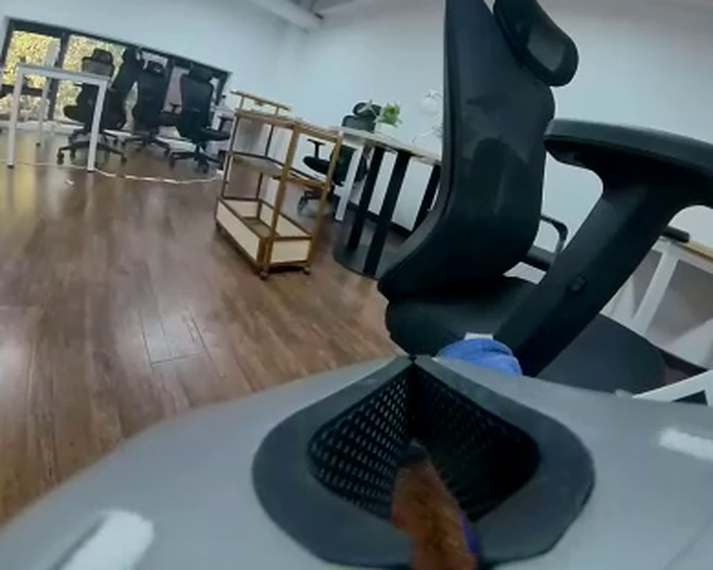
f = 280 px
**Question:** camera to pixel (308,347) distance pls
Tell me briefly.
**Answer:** Looks like 38.8 inches.

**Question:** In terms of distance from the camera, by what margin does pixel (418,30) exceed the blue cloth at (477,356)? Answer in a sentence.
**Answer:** It's 73.2 inches deeper.

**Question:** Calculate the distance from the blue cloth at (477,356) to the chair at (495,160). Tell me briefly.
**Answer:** roughly 16.5 inches

